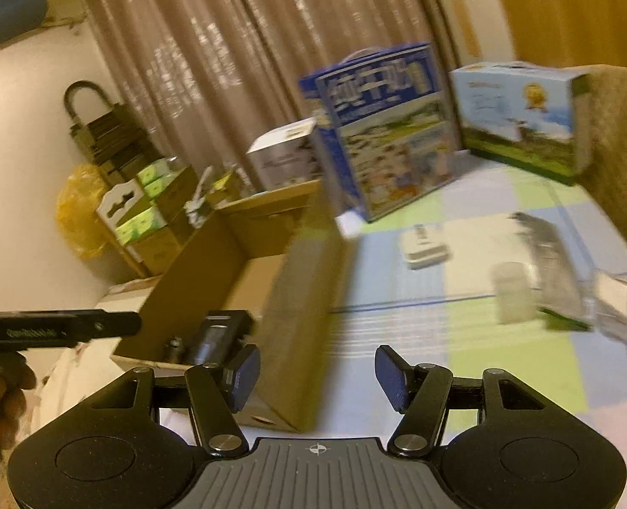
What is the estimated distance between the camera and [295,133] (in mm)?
554

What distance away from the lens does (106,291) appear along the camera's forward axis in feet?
5.08

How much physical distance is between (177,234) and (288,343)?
3.653 feet

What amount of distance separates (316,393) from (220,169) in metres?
1.76

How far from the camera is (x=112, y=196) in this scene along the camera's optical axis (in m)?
1.38

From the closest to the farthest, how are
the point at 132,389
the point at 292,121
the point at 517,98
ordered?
the point at 132,389, the point at 517,98, the point at 292,121

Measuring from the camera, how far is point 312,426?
0.999 feet

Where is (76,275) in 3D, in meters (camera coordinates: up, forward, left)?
(-0.090, 1.380, 1.308)

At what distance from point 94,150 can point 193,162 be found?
0.66 meters

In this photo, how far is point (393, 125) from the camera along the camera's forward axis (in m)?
0.49

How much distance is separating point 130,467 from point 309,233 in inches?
14.39

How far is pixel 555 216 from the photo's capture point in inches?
15.63

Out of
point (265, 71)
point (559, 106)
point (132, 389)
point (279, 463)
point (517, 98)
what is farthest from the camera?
point (265, 71)

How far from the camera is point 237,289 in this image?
0.56 m

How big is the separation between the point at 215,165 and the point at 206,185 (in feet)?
1.95

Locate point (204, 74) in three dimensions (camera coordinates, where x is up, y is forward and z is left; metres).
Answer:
(1.021, 1.486, 0.608)

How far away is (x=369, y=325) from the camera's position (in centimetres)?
39.2

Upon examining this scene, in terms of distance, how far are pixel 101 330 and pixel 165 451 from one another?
0.18 meters

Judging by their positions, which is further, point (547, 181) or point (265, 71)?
point (265, 71)

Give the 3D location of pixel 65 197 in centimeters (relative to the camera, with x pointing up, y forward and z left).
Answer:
(32.0, 123.7, 127.5)

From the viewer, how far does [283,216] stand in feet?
1.75

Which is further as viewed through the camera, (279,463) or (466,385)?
(466,385)
